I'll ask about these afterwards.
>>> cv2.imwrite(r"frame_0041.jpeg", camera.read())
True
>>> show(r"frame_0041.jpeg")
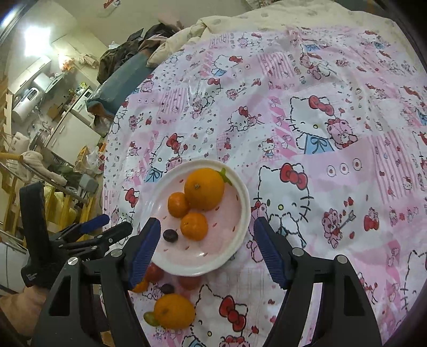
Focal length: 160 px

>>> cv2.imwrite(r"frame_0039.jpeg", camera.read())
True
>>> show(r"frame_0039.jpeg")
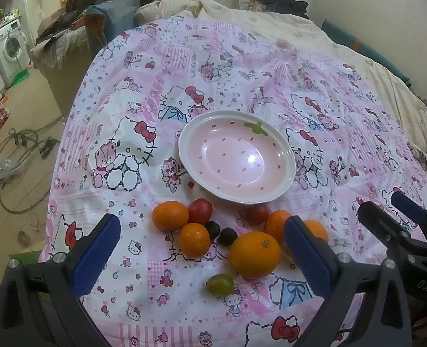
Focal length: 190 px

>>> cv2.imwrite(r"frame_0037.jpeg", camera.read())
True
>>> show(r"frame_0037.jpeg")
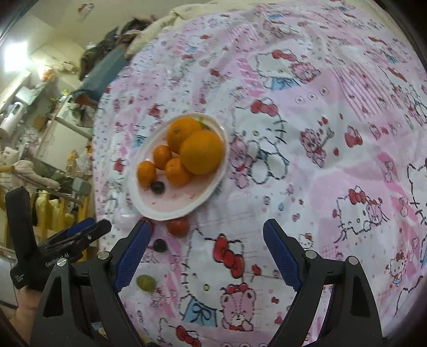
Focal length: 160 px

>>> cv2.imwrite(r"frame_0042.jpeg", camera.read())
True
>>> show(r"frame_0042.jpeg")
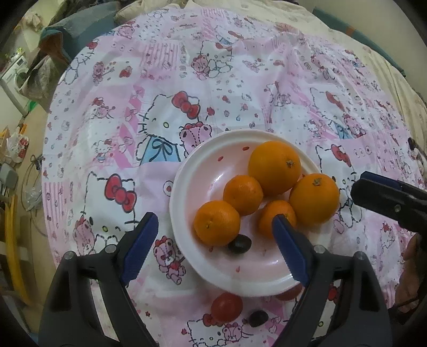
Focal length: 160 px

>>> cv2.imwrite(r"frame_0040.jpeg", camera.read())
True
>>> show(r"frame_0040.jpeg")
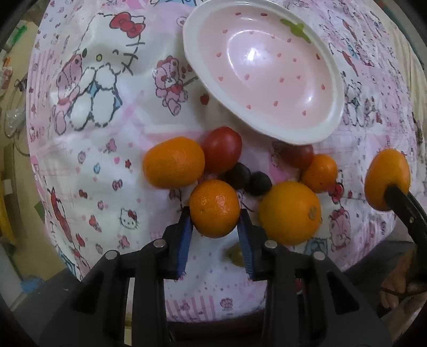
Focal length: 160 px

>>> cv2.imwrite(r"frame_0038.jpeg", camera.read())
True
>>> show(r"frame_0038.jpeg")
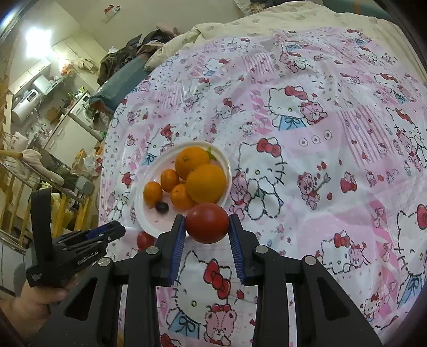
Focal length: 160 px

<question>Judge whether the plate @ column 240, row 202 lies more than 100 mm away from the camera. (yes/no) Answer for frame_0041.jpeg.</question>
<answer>Yes.</answer>
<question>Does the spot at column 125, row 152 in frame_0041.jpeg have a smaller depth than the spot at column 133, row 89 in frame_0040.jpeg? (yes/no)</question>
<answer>No.</answer>
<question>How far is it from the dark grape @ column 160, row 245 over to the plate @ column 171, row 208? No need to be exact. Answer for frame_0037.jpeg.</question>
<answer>Approximately 61 mm.</answer>
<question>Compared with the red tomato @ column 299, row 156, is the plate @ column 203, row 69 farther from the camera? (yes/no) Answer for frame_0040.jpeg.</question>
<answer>No.</answer>
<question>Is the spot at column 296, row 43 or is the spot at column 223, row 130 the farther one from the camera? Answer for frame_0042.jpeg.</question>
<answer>The spot at column 296, row 43.</answer>
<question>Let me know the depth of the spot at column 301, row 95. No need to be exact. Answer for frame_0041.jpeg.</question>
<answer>Approximately 256 mm.</answer>
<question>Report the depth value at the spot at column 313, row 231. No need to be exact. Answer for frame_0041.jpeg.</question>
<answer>Approximately 171 mm.</answer>
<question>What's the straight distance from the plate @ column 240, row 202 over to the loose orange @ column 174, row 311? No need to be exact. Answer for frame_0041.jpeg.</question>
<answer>Approximately 186 mm.</answer>
